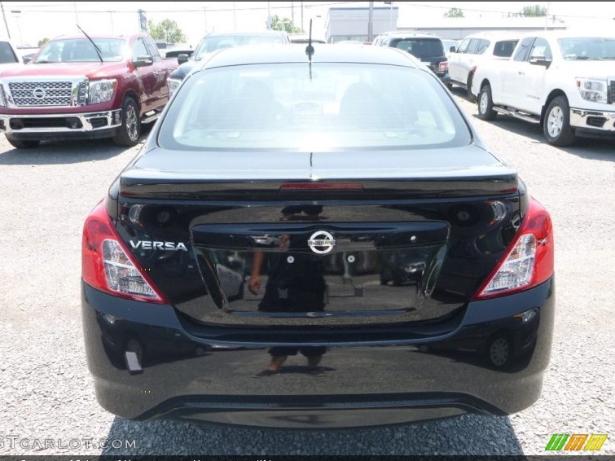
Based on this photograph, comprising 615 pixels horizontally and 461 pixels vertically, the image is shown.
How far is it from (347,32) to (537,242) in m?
77.5

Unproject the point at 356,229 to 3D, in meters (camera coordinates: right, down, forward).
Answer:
(0.17, 0.00, 1.89)

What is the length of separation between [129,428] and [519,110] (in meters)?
10.4

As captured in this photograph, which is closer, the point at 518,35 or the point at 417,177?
the point at 417,177

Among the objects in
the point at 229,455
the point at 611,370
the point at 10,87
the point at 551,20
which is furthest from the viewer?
the point at 551,20

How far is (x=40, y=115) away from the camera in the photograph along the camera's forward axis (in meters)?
8.80

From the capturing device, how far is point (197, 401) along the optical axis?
6.50ft

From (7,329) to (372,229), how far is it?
9.18ft

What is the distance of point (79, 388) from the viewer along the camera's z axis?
2.94 meters

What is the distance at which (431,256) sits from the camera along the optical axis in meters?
1.93

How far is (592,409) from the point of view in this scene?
109 inches

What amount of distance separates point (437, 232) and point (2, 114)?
903 centimetres

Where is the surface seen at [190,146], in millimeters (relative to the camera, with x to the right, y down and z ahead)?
(-514, -370, 2450)

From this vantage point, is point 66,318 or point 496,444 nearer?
point 496,444

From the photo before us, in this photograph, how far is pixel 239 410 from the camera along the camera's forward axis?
1.95 metres

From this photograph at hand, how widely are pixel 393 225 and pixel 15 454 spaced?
1961 millimetres

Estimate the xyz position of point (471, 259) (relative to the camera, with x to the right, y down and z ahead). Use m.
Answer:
(0.57, 0.10, 1.96)

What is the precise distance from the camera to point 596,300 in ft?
13.1

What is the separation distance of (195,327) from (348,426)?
0.65 m

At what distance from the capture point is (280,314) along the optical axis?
1.97 m

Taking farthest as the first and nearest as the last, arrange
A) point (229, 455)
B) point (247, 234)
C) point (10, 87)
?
point (10, 87) > point (229, 455) > point (247, 234)

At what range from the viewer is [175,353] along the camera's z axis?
1956 mm
